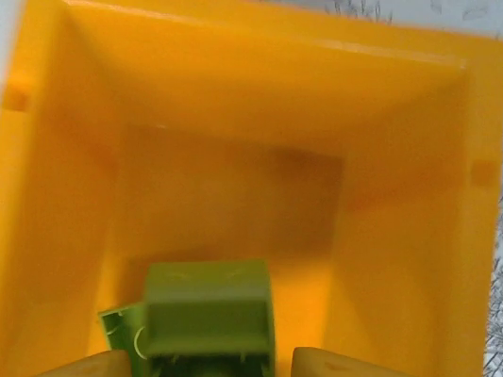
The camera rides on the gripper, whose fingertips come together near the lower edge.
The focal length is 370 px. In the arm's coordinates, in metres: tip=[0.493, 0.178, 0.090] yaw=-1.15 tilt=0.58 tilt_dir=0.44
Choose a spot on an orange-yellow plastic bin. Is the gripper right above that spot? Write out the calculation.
Orange-yellow plastic bin: pixel (324, 146)
Where the gripper would land: (211, 366)
Offset right in the image ≈ 0.048 m
Offset up in the image ≈ 0.075 m
Image right, in the arm's axes = (cos(yaw), sin(yaw)) = (cos(-1.15), sin(-1.15)) = (0.408, -0.913)
Image up, in the arm's axes = (-sin(yaw), cos(yaw)) = (0.913, 0.408)
Move = offset right × image right + offset up × image up = 0.048 × (0.408, -0.913) + 0.075 × (0.913, 0.408) = (0.088, -0.013) m
New position = tip + move = (0.493, 0.178) + (0.088, -0.013) = (0.581, 0.165) m
Distance to move = √(0.088² + (-0.013)²) = 0.089 m
Lined up (within 0.02 m)? 0.089 ≥ 0.02, so no
